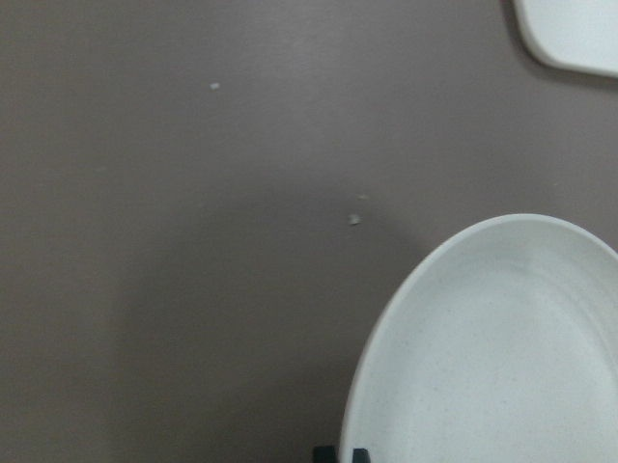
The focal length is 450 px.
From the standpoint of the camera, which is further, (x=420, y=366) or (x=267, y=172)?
(x=267, y=172)

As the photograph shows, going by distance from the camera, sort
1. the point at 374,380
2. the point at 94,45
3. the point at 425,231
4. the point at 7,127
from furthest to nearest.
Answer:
the point at 425,231, the point at 94,45, the point at 7,127, the point at 374,380

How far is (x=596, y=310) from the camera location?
0.740ft

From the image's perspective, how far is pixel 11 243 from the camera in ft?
0.629

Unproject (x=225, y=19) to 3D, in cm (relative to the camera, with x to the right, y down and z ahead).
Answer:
(-5.0, -12.7, 26.5)

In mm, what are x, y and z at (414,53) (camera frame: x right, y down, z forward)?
(73, -126, 313)

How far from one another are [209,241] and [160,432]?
92 millimetres

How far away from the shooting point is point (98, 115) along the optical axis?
220 mm

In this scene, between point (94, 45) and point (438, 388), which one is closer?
point (438, 388)

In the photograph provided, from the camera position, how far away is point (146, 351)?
206 mm

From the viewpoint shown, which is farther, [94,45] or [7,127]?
[94,45]

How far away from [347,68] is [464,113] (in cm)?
9.1

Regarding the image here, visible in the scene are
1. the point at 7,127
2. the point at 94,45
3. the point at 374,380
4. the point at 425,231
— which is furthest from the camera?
the point at 425,231

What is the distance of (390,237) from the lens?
11.02 inches

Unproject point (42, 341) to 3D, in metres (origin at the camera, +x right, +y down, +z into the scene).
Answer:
(-0.113, 0.045, 0.188)

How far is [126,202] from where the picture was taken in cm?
21.7

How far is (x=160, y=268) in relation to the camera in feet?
0.712

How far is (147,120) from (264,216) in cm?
7.8

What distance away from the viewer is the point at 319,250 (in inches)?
10.18

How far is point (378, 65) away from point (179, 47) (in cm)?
13.0

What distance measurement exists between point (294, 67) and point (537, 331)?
0.201 metres

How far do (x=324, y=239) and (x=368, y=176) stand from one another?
5.3 centimetres

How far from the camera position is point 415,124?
0.989 ft
